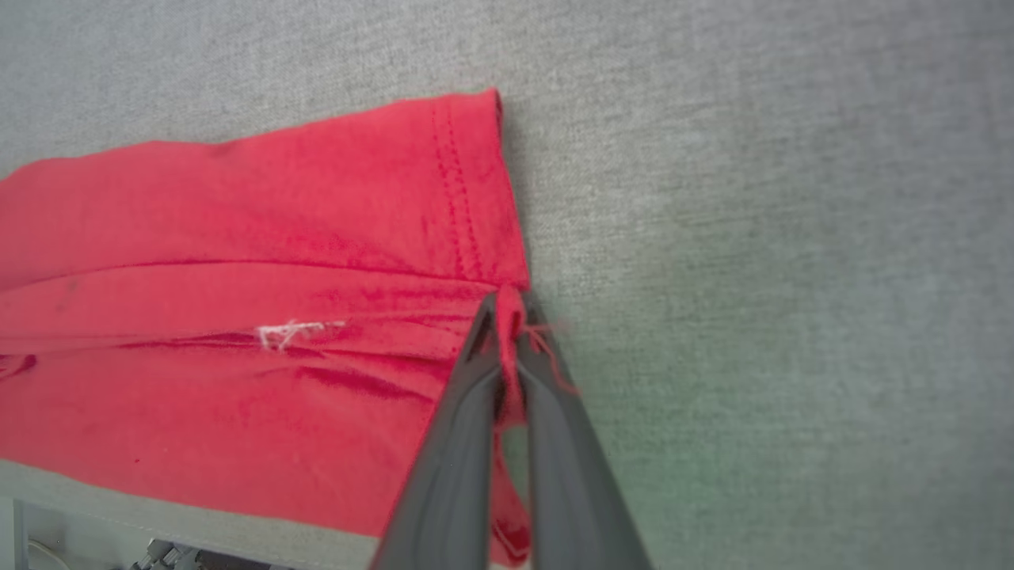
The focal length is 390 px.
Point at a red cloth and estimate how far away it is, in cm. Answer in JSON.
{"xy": [329, 226], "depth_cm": 11.2}
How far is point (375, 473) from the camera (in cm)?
11.7
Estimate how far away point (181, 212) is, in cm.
12.4
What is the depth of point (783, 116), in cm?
8.7
